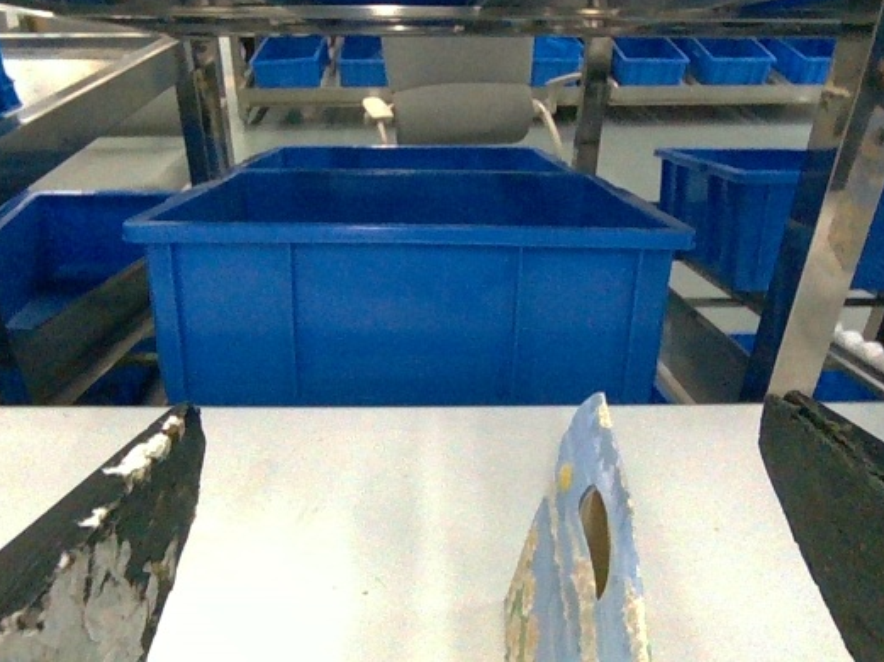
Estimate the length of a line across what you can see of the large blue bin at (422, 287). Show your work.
Physical size ≈ 42.9 cm
Endpoints: (151, 287), (665, 287)
Size in the image = 665 − 151 = 514 px
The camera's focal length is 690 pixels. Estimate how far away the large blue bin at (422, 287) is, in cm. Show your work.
Distance = focal length × physical size ÷ size in the image = 690 × 42.9 ÷ 514 = 57.6 cm
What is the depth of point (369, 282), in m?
0.567
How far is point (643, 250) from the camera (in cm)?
56.0
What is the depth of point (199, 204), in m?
0.704
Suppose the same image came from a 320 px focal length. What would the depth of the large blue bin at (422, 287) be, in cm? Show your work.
Distance = focal length × physical size ÷ size in the image = 320 × 42.9 ÷ 514 = 26.7 cm
